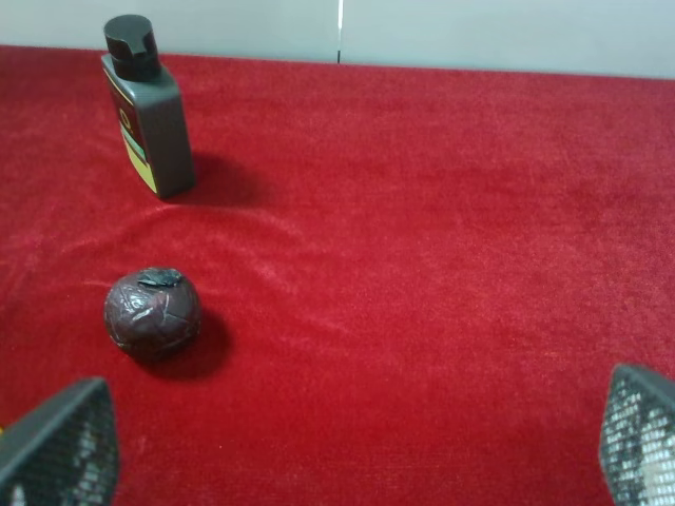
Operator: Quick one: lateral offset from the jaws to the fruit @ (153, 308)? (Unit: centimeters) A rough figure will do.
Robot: left 11cm
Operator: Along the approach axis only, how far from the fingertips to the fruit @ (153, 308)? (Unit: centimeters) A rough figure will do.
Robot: 25cm
